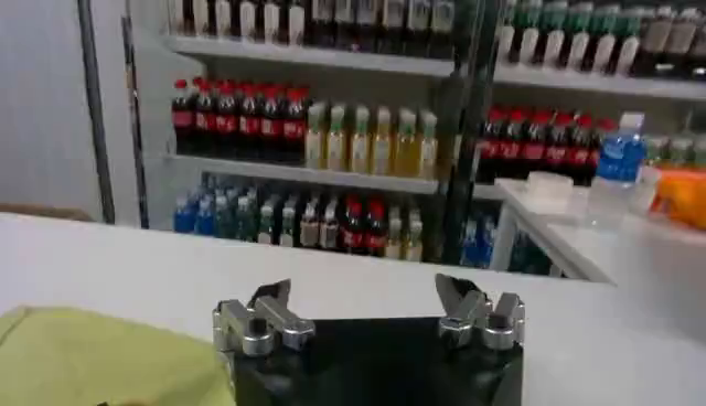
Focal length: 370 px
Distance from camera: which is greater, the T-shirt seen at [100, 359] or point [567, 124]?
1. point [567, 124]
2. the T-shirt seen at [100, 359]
1
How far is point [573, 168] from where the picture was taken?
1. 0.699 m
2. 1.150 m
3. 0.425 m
2
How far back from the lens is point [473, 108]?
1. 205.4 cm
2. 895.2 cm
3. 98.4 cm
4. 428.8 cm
3
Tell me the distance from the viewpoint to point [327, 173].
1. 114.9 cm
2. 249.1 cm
1
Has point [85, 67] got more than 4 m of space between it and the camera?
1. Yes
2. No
2
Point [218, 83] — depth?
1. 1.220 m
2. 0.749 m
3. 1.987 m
1
